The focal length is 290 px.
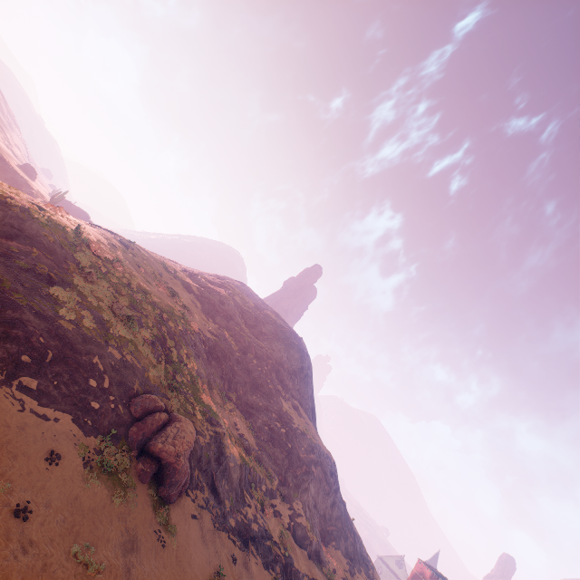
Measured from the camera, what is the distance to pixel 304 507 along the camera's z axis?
29984 mm

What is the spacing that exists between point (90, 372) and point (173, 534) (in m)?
8.92

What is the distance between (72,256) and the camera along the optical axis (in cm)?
1912

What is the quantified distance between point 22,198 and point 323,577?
3802 cm

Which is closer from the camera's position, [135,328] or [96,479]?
[96,479]

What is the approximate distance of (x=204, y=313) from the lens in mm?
40281

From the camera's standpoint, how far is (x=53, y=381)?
13.1m

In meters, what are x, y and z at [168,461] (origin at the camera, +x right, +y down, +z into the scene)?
(-6.44, 9.07, 15.31)

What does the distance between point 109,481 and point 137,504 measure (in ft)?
5.82

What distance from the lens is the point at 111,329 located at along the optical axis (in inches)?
701

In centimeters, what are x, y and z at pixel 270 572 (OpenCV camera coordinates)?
(-136, 1964, 2017)

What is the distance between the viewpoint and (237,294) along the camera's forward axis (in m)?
57.2

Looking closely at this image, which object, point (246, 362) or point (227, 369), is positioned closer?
point (227, 369)

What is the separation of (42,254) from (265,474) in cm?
2534

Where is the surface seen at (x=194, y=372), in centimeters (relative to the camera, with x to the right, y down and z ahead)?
(-853, 739, 2586)

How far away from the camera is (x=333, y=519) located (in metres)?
37.5

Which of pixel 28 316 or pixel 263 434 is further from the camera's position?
pixel 263 434

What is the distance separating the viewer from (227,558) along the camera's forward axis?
16.8 metres

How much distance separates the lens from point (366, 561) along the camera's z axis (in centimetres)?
3956

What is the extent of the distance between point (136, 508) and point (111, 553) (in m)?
2.73

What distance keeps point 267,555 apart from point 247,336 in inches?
1091

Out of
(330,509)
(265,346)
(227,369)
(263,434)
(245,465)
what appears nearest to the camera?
(245,465)

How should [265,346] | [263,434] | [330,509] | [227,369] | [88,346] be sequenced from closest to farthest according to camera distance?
[88,346], [263,434], [227,369], [330,509], [265,346]
